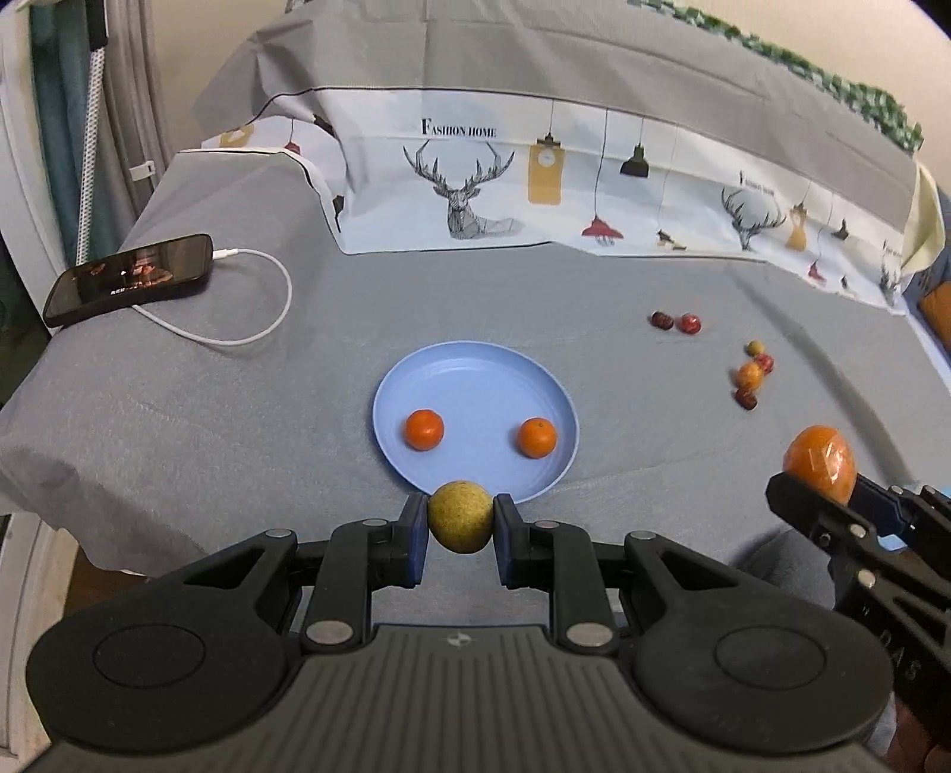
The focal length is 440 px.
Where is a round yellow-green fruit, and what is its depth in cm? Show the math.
Location: (460, 505)
Edges: (460, 481), (460, 553)
Span in the image = 553 - 481 = 72 px
Real span ≈ 2.2 cm
Distance from the camera = focal length × real span / span in the image = 440 × 2.2 / 72 = 13.4 cm
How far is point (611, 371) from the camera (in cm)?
51.1
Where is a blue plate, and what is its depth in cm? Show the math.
Location: (483, 390)
Edges: (372, 409), (578, 430)
Span in the image = √((578 - 372)² + (430 - 409)²) = 207 px
Real span ≈ 20.0 cm
Distance from the camera = focal length × real span / span in the image = 440 × 20.0 / 207 = 42.5 cm
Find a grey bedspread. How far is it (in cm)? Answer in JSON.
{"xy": [153, 444], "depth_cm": 23.3}
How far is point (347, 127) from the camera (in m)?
0.581
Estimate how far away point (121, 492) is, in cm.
20.5
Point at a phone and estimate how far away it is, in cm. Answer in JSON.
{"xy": [176, 267], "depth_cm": 29.3}
